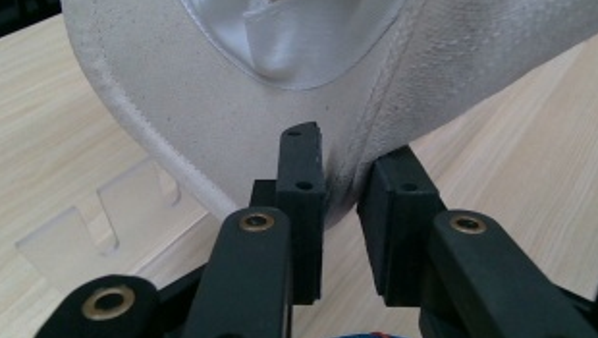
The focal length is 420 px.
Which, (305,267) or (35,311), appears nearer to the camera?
(305,267)

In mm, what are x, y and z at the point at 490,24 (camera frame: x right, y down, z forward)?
(37, -28, 79)

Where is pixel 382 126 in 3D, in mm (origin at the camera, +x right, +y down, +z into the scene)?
(19, -9, 93)

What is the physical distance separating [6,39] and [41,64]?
5.8cm

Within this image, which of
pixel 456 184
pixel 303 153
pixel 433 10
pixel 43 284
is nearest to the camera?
pixel 433 10

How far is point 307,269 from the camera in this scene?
0.279 ft

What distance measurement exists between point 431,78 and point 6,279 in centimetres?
24.9

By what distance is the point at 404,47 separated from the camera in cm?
8.2

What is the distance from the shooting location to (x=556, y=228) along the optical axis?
251 mm

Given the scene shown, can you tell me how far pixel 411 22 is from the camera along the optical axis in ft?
0.263

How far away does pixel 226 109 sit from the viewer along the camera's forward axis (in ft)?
0.562

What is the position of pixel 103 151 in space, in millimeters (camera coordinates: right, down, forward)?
(-134, -12, 291)

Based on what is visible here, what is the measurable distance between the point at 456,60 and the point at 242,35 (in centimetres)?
11.2

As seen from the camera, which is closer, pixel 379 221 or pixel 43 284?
pixel 379 221

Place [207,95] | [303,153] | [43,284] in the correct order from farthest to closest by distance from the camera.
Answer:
1. [43,284]
2. [207,95]
3. [303,153]

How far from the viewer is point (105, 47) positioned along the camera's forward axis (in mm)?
163

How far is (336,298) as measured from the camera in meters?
0.224

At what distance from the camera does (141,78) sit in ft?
0.559

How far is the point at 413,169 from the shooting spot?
9.0 cm

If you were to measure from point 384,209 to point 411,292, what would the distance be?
19 millimetres

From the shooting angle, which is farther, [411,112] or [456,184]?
[456,184]

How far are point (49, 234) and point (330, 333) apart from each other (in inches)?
5.39

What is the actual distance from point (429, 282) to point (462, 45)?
0.047 meters
